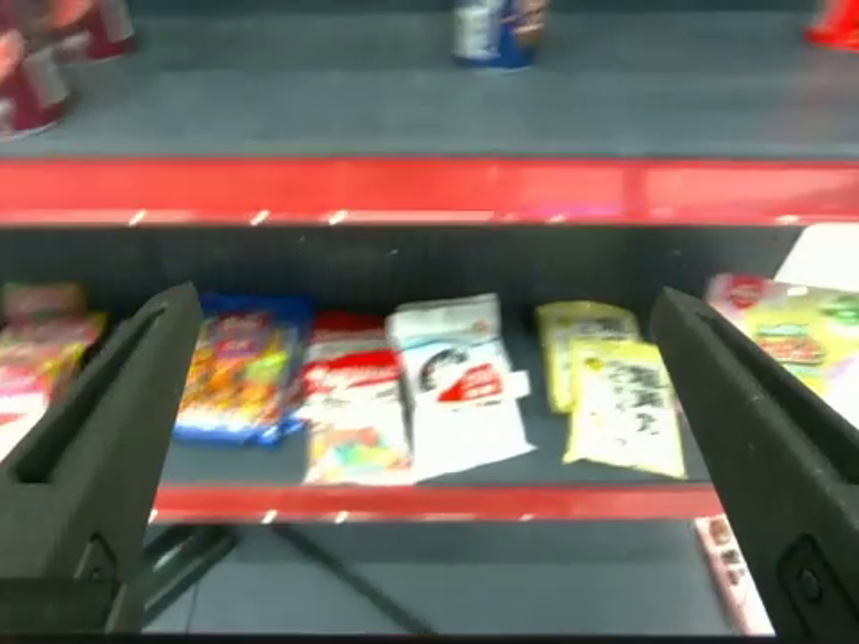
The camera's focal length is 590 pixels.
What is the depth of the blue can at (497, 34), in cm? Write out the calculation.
Real size ≈ 6.9 cm
Edges: (455, 34), (541, 34)
Size in the image = 541 - 455 = 86 px
Depth = focal length · real size / size in the image = 590 · 6.9 / 86 = 47.3 cm
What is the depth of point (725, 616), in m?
0.952
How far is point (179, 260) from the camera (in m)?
0.827
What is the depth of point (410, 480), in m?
0.679
